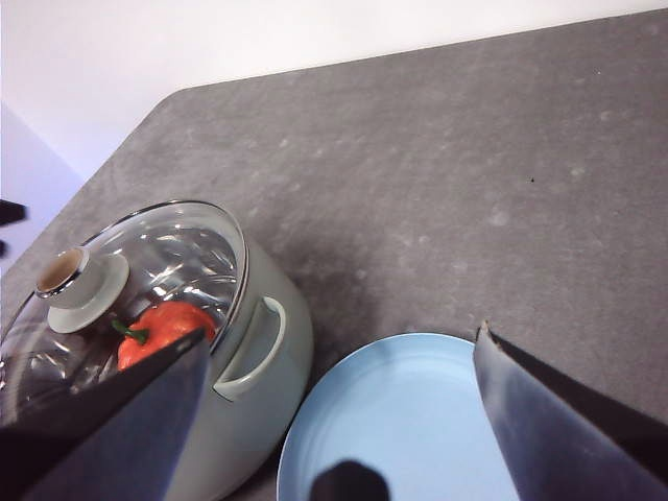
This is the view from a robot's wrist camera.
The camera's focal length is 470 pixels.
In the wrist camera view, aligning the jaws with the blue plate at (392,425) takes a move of 4.0 cm to the right and 19.0 cm down.
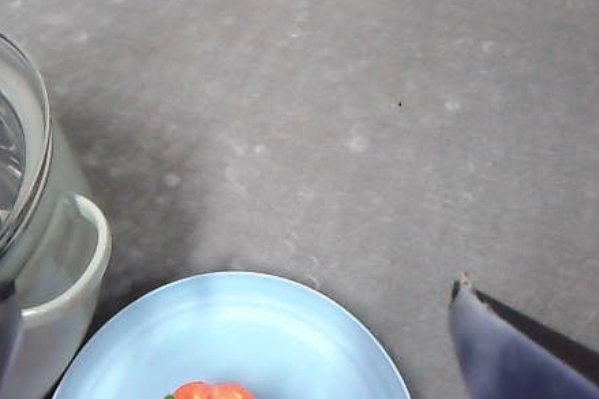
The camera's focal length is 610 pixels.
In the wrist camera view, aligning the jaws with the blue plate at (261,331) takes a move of 1.5 cm to the right and 15.1 cm down.
